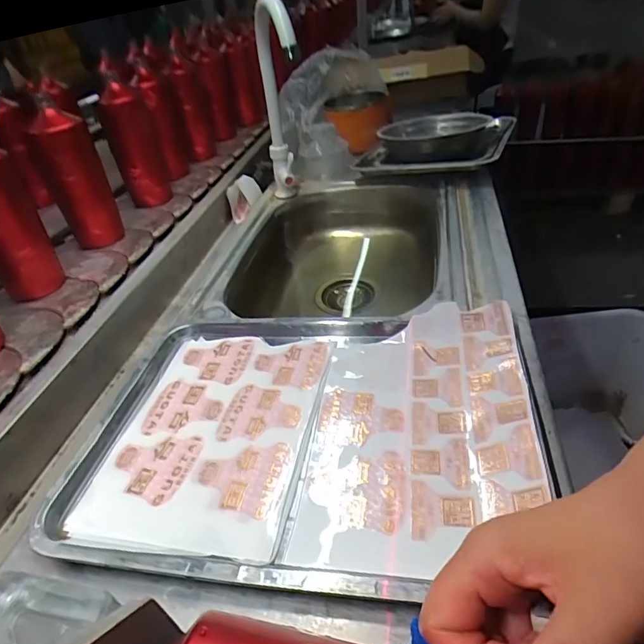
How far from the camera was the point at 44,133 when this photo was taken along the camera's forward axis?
63.5cm

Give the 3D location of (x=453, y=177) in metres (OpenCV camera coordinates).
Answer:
(0.218, -0.240, 0.780)

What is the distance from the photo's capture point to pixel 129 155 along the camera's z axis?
2.625 feet

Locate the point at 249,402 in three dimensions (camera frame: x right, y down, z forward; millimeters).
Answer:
(-70, 78, 448)

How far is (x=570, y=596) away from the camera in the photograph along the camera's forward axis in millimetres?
167

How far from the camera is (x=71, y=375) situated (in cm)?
48.8

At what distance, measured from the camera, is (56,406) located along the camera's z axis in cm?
47.0

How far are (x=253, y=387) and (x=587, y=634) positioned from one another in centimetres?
34.9

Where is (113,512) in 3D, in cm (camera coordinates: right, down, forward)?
(-16.5, 15.2, 36.7)

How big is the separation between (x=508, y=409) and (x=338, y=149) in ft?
2.186

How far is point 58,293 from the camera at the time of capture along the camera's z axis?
0.634m

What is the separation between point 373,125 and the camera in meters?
0.943

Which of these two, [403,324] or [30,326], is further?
[30,326]

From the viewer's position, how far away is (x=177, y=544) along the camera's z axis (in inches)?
13.28

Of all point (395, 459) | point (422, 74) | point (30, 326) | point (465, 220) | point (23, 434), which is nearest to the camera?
point (395, 459)

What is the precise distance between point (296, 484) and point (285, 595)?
0.280 feet

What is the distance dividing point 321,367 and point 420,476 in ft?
0.508

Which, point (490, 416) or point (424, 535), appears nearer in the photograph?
point (424, 535)

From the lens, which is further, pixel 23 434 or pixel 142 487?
pixel 23 434

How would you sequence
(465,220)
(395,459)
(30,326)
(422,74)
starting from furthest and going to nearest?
(422,74) → (465,220) → (30,326) → (395,459)

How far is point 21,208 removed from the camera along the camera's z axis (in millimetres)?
583

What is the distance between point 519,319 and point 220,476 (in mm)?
333

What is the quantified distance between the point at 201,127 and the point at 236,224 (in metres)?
0.283
